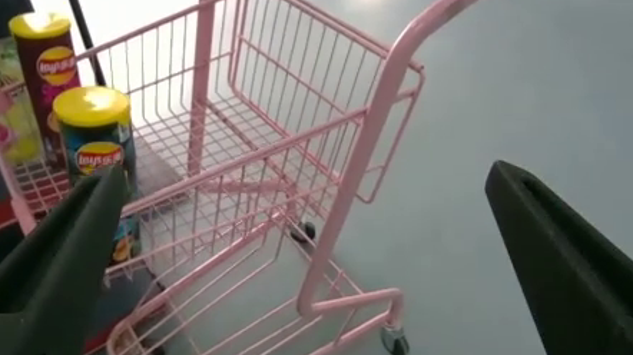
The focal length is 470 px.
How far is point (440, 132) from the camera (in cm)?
165.7
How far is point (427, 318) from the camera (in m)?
1.210
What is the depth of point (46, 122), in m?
0.611
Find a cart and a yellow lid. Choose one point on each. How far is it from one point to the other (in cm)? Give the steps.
Cart: pixel (255, 294), depth ~ 117.7 cm
Yellow lid: pixel (89, 106), depth ~ 42.4 cm
Difference across the image ~ 35.5 cm
Depth difference = 117.7 - 42.4 = 75.3 cm
Distance = sqrt(difference across the image**2 + depth difference**2) = sqrt(35.5**2 + 75.3**2) = 83.2 cm
